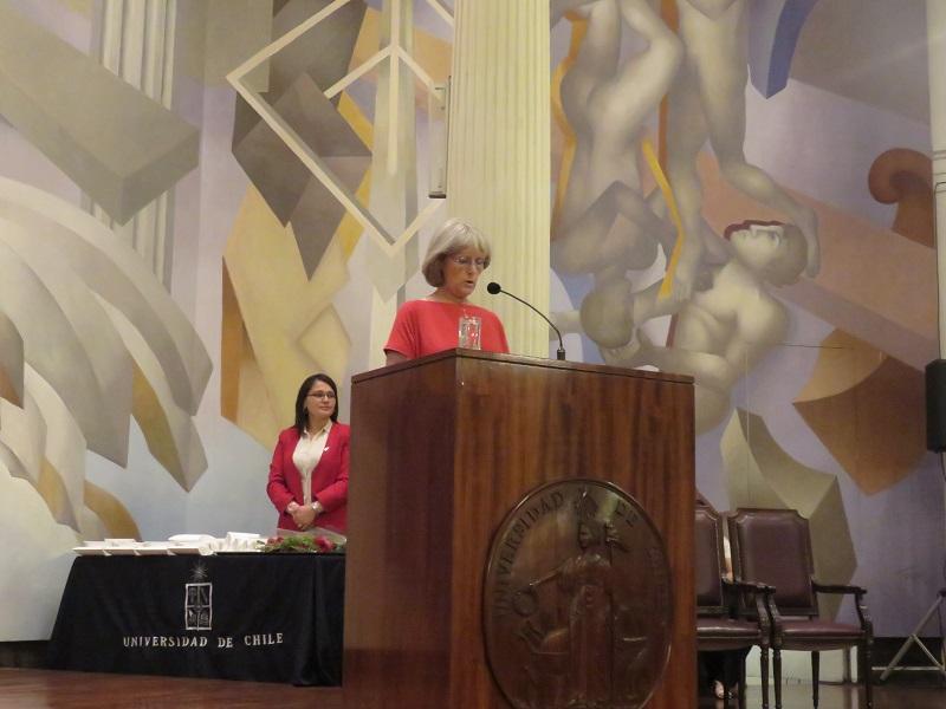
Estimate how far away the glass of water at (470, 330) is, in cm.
309.2
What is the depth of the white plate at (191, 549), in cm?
572.7
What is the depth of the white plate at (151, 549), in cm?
582.4
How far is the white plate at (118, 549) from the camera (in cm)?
600.8
